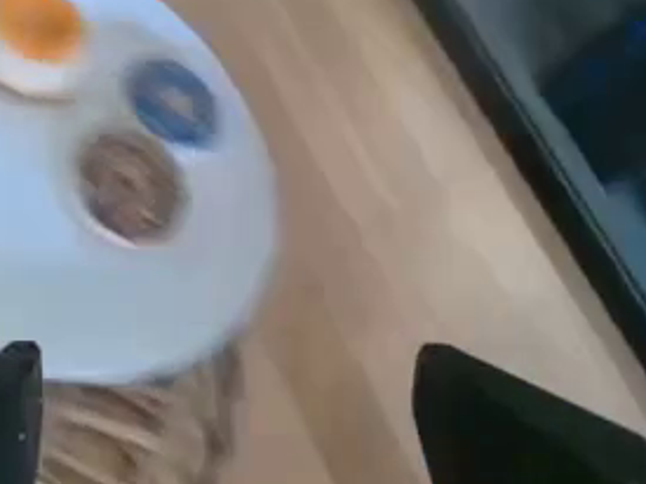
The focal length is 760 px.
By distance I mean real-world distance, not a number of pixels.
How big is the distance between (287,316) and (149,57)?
126mm

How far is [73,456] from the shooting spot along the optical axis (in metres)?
0.24

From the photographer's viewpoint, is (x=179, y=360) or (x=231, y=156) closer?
(x=179, y=360)

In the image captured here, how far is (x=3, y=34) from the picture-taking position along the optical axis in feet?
0.86

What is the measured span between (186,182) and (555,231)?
0.31 m

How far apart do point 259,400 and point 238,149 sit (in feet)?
0.35

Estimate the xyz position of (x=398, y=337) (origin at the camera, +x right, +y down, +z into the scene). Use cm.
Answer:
(3.4, 4.6, 37.9)

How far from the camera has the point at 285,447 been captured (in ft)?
0.99

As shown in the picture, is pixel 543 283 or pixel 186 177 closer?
pixel 186 177

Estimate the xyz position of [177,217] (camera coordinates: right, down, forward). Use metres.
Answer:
(-0.058, -0.010, 0.296)

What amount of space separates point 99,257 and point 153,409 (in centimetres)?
5.8

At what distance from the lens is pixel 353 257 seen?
1.267 ft

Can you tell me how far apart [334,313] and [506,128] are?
0.26 metres

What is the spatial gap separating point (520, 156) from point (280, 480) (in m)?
0.33

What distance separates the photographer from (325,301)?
357 mm

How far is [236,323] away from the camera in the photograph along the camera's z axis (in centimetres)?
28.5

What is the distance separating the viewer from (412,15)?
55.9 cm

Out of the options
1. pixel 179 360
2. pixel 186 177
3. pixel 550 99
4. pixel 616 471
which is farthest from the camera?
pixel 550 99

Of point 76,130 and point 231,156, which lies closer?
point 76,130

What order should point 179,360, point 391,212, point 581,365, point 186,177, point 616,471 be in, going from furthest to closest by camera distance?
point 581,365, point 391,212, point 186,177, point 179,360, point 616,471

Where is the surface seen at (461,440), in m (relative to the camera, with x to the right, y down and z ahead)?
(0.017, 0.025, 0.100)

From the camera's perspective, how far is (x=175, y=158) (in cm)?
30.5

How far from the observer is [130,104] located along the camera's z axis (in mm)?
300
